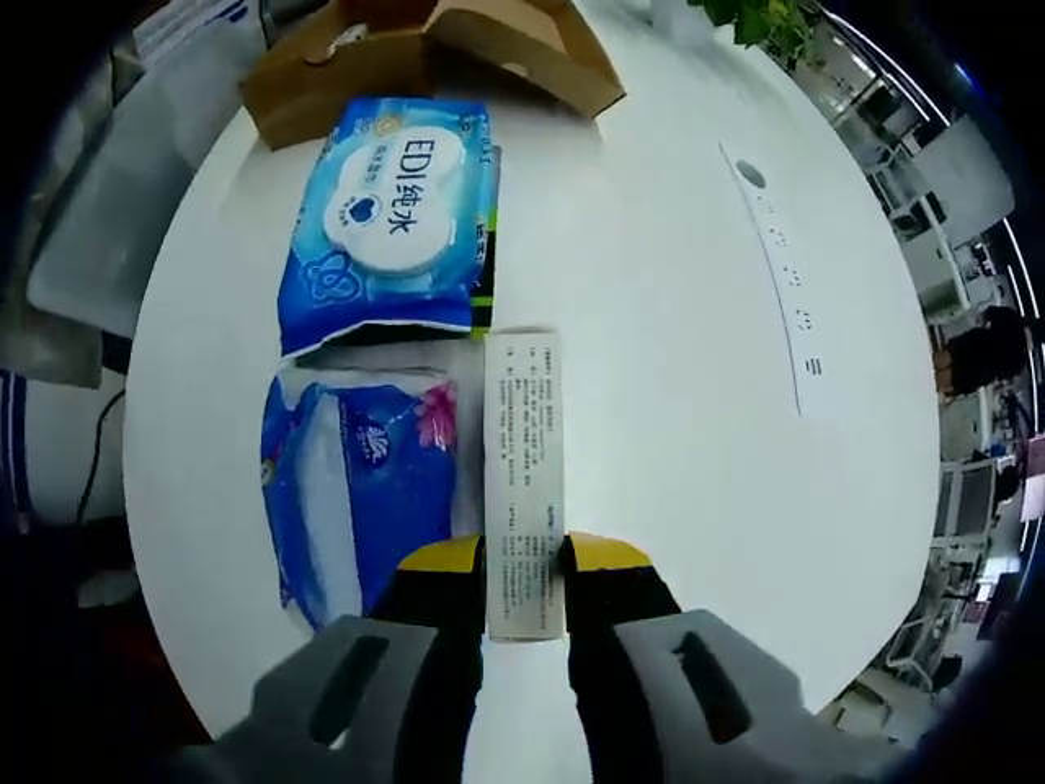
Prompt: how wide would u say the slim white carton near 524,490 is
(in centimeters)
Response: 2.8 centimeters

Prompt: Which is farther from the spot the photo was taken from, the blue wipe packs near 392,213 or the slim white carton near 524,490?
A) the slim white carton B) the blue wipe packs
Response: B

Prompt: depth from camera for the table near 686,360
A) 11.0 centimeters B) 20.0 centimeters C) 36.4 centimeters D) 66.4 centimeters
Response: B

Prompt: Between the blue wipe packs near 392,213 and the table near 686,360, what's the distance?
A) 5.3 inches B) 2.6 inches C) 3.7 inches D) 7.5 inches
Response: D

